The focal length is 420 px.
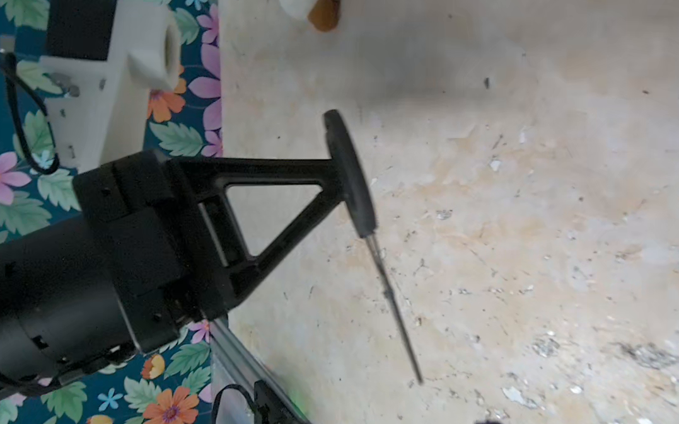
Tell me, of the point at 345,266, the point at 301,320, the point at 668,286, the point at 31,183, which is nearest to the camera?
the point at 668,286

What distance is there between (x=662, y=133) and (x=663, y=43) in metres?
0.035

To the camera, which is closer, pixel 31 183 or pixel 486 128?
pixel 486 128

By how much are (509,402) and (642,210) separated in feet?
0.433

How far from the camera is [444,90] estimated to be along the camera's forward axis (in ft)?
0.875

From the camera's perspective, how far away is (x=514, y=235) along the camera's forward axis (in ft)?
0.770

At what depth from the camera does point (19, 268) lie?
17.1 cm

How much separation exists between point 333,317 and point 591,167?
0.271 meters

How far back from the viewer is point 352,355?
1.267 feet

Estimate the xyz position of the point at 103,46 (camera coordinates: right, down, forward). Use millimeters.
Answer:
(-95, -63, 183)

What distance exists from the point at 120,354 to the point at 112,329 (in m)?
0.022

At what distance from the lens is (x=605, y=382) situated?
19.9 centimetres

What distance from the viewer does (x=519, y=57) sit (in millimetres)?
221

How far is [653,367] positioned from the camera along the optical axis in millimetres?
180

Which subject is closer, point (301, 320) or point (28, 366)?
point (28, 366)

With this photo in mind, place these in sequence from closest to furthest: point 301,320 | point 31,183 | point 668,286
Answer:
point 668,286, point 301,320, point 31,183

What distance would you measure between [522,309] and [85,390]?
26.24 inches

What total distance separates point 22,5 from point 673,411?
2.406 ft

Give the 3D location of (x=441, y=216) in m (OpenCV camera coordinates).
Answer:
(0.070, 0.002, 0.280)

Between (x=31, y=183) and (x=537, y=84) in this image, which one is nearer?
(x=537, y=84)

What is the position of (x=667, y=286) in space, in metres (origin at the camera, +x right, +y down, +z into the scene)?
(0.144, 0.031, 0.173)

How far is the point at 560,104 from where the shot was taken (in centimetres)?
20.5

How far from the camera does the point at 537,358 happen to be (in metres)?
0.229
